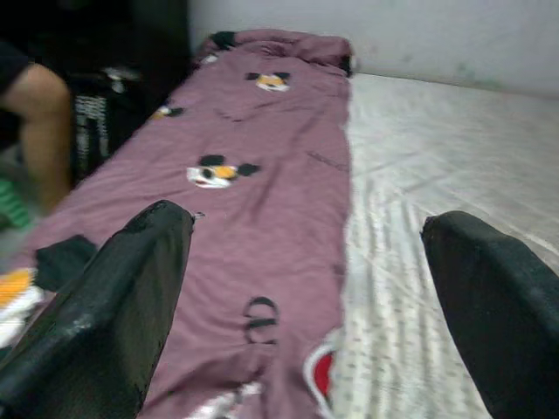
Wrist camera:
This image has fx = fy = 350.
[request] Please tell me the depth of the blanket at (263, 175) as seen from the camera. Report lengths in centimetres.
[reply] Around 69.8 cm.
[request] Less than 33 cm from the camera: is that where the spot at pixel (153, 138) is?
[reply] no
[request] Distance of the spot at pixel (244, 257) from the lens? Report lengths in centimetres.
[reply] I'd say 52.8 cm.
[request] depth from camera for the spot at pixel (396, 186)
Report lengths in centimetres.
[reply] Close to 74.7 cm.
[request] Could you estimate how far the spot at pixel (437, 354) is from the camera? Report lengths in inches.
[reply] Depth: 17.9 in.
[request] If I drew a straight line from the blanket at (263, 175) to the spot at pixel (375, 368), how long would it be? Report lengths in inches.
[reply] Approximately 15.7 in.
